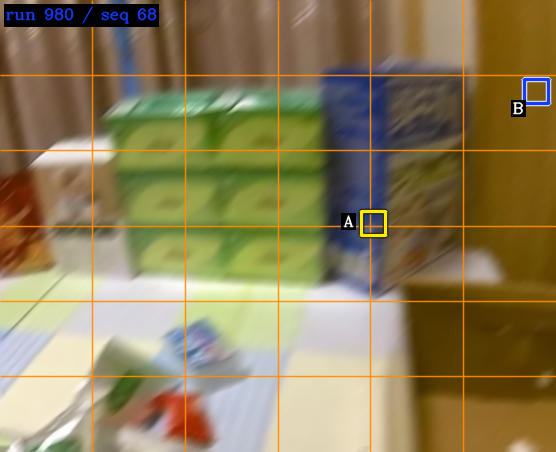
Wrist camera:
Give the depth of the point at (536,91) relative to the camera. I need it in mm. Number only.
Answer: 650
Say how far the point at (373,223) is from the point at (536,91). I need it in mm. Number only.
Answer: 341
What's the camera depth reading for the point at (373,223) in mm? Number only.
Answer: 597
